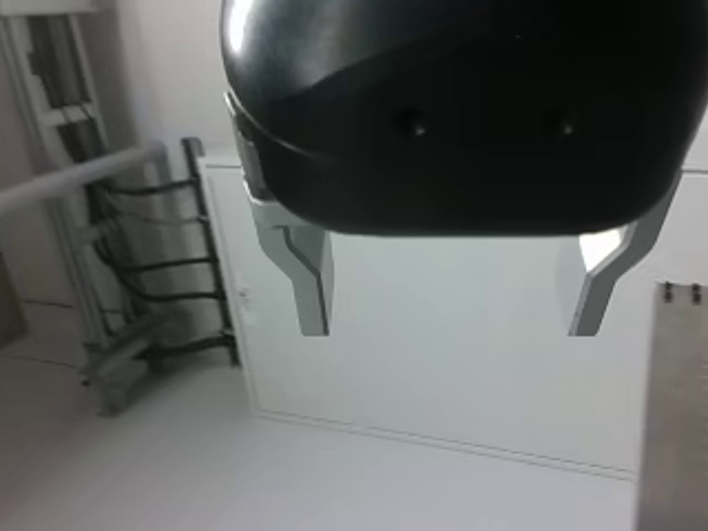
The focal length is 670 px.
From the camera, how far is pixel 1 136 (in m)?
2.17

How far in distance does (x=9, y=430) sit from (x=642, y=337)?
64.73 inches

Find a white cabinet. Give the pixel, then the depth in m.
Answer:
(454, 388), 1.541 m

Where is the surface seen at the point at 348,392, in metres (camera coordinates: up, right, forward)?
(-0.317, -0.014, 1.670)

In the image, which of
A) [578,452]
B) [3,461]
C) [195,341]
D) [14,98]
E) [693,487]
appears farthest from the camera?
[195,341]

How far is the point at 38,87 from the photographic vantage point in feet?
5.49

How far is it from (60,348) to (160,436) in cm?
76.5

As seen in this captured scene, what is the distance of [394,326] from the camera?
1539mm

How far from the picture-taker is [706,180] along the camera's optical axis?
1.15 m

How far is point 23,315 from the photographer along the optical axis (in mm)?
2441

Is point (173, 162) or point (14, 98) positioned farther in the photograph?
point (173, 162)

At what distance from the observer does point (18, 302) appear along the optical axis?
7.968ft

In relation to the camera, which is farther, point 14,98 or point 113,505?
point 14,98

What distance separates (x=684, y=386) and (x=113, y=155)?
1.53 metres

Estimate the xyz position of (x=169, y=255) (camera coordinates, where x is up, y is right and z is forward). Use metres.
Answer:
(0.028, -0.528, 1.974)

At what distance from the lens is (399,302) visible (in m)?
1.51

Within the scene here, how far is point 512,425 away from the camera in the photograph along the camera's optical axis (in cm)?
151.7

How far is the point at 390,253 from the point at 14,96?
956mm
